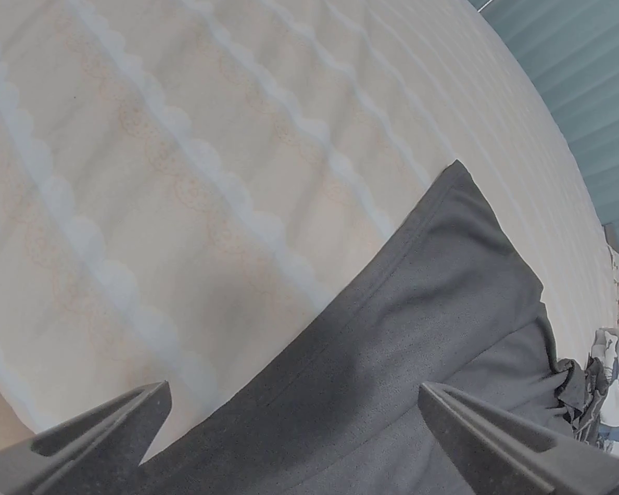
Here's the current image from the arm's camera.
In this photo, of point (149, 403) and point (195, 283), the one closer to the camera is point (149, 403).
Between point (49, 225) and point (523, 359), the nearer to the camera turns out to be point (49, 225).
Seen from the camera, point (144, 377) lies at a depth of 10 centimetres.
